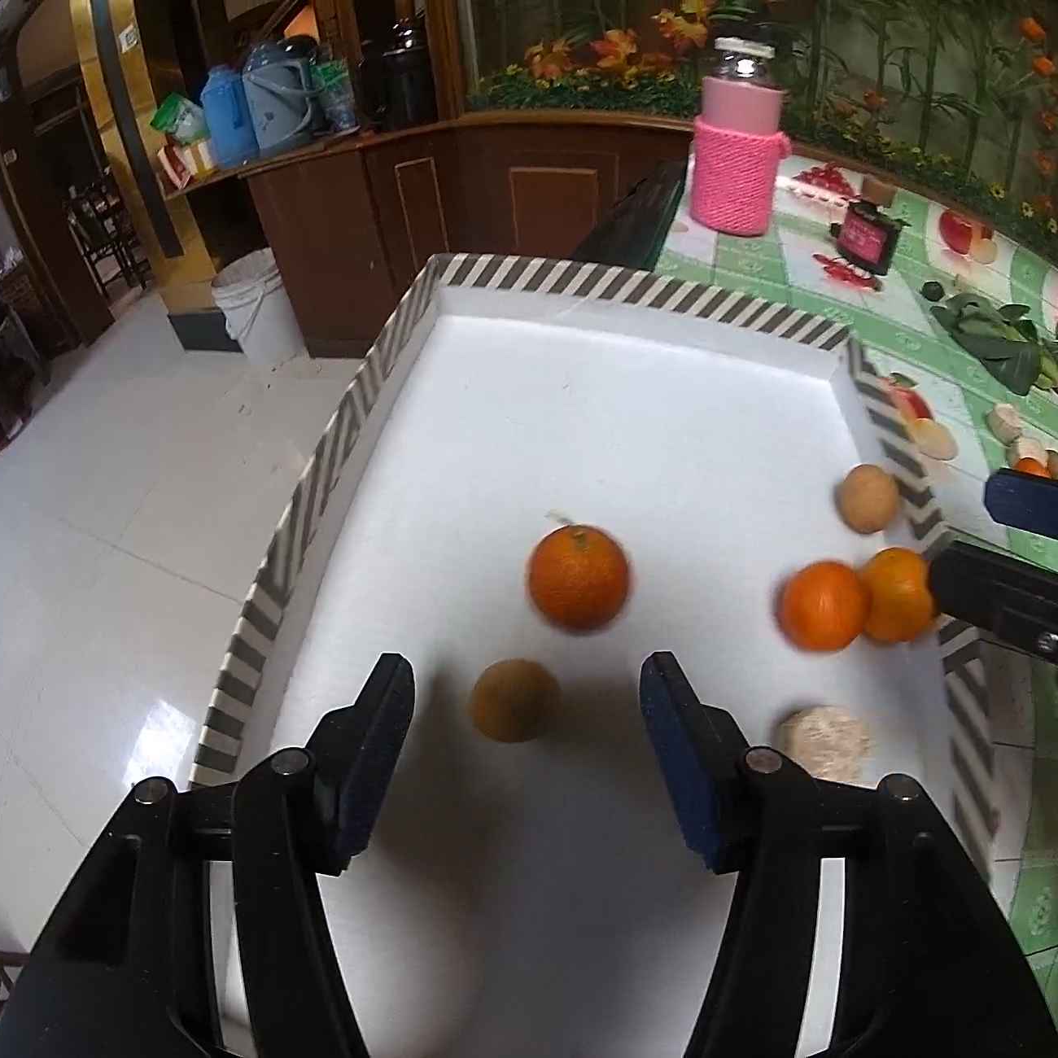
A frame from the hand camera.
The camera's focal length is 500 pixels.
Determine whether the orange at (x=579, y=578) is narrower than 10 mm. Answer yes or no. No
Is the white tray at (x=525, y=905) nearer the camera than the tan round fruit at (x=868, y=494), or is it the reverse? The white tray
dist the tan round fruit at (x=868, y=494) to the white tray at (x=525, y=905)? 187 mm
